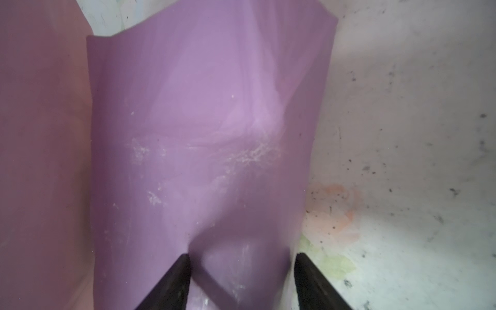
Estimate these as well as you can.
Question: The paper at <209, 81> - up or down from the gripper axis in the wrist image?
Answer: Up.

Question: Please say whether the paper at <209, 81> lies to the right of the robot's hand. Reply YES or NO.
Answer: NO.

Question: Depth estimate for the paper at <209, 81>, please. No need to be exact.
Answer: Roughly 3 inches.

